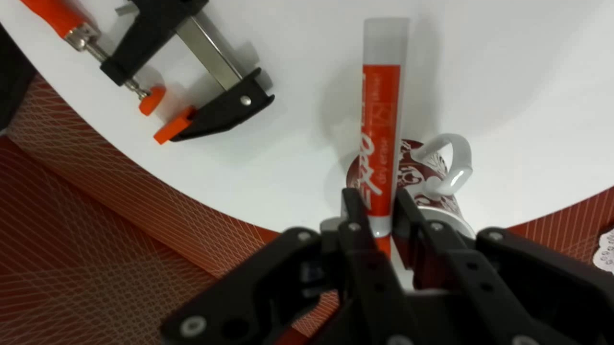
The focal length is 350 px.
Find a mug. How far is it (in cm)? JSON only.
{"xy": [411, 175], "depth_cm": 25.1}
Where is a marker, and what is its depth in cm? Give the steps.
Location: (382, 138)
Opposite edges: (361, 136), (398, 138)
Size in the image = √((398 − 361)² + (138 − 136)²) = 37 px
True size ≈ 1.5 cm
Depth = focal length × true size / size in the image = 350 × 1.5 / 37 = 14.2 cm
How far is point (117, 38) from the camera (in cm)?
27.3
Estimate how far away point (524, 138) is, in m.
0.292
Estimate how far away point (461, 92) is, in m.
0.273
